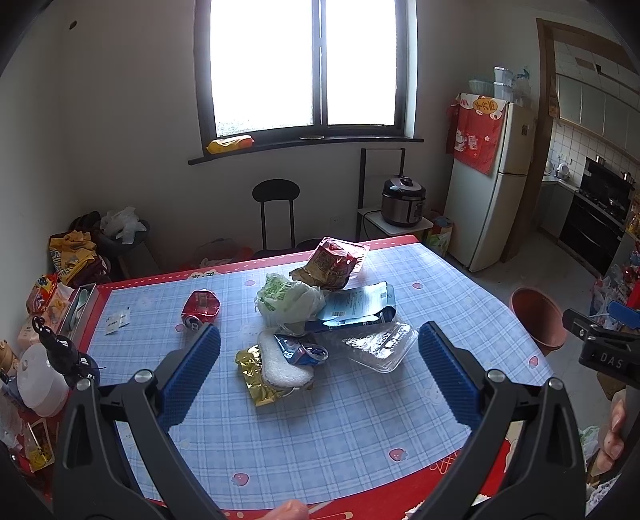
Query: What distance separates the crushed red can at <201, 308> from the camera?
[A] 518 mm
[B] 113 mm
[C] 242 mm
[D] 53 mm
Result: [A]
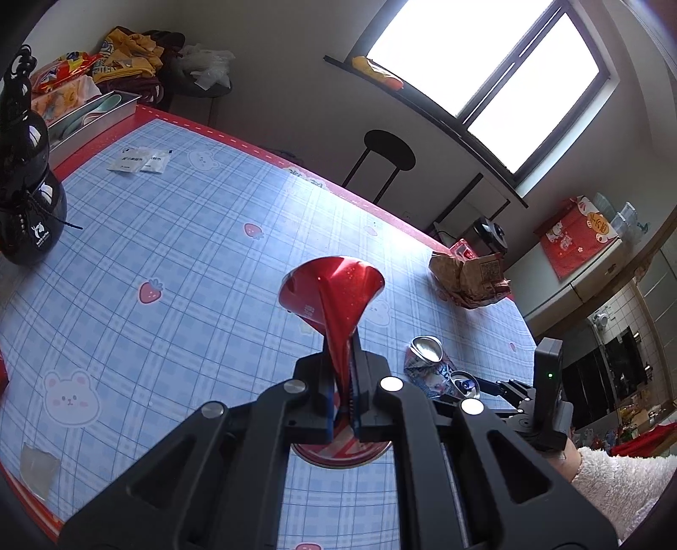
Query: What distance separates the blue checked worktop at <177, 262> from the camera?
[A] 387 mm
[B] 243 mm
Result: [B]
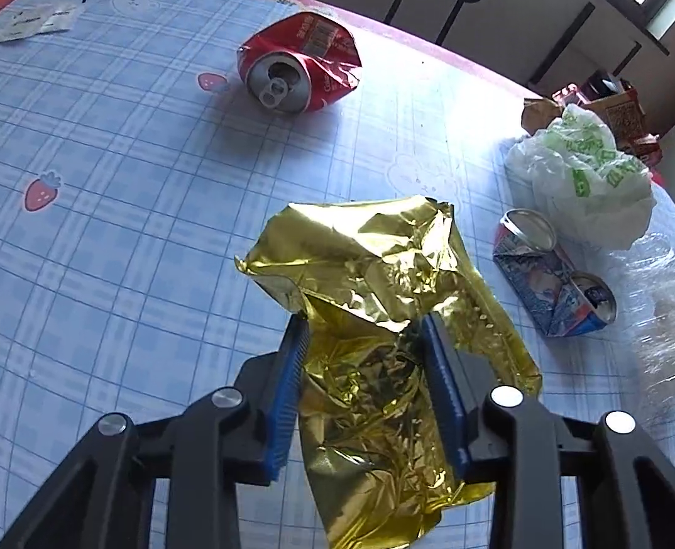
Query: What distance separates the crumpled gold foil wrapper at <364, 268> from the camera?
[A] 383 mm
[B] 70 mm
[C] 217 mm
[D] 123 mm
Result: [D]
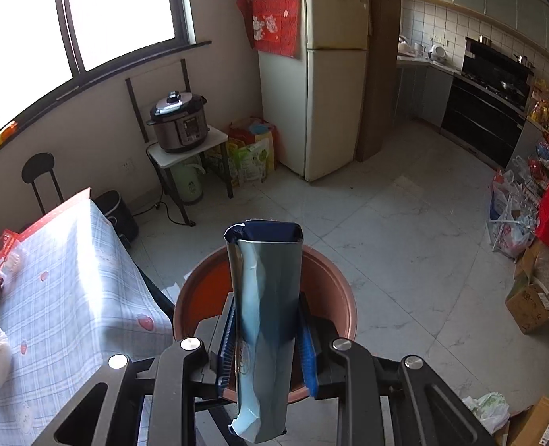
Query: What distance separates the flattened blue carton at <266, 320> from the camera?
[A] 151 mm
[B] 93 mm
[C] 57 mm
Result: [B]
